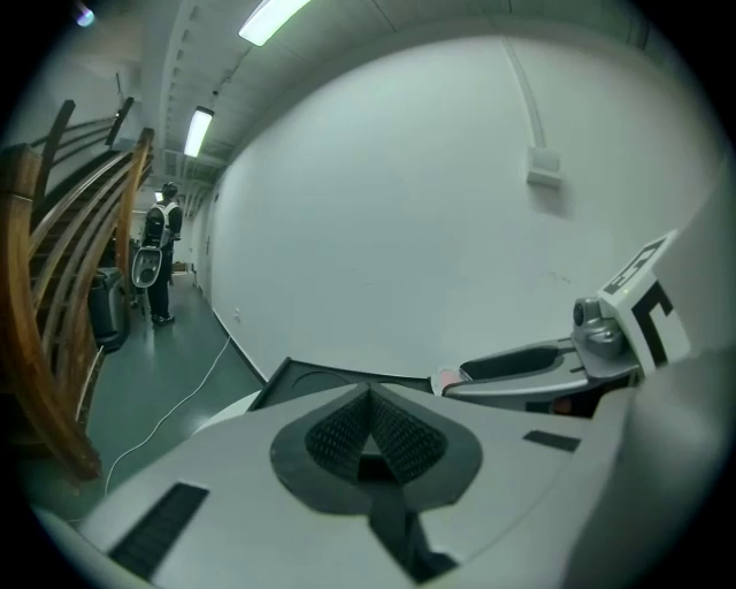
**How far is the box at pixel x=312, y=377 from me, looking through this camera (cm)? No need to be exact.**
24 cm

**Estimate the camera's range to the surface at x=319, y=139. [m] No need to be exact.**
0.70 m

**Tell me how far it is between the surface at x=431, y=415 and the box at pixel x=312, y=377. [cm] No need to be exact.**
22 cm

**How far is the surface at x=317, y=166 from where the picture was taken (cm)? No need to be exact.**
70 cm

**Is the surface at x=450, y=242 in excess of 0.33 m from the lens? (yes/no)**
yes

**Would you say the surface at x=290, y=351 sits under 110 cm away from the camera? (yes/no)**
yes

